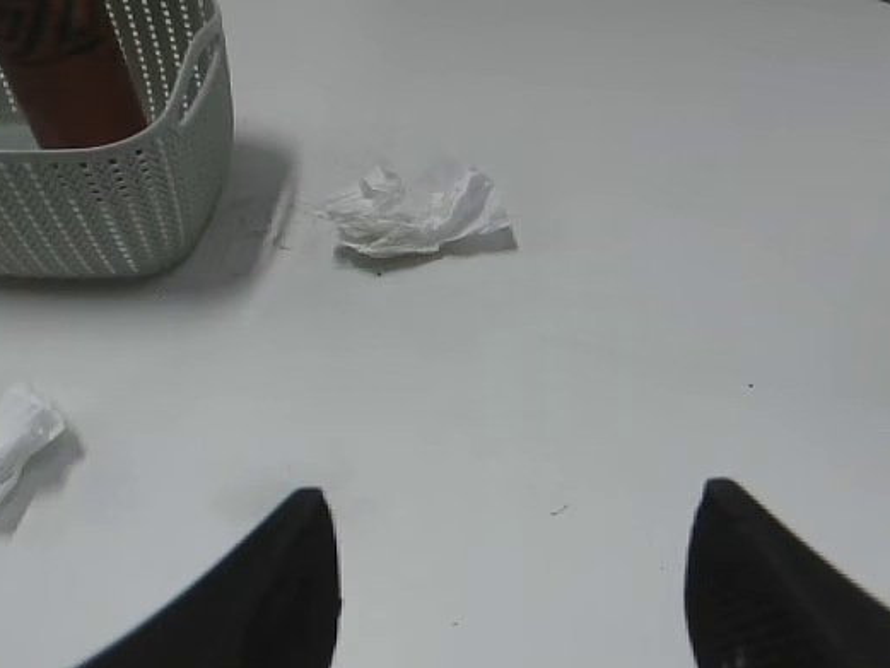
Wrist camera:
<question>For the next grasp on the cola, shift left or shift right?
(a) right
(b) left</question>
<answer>(b) left</answer>
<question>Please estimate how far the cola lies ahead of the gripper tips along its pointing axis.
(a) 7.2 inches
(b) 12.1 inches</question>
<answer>(b) 12.1 inches</answer>
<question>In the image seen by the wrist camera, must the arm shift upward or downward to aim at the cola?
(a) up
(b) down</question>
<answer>(a) up</answer>
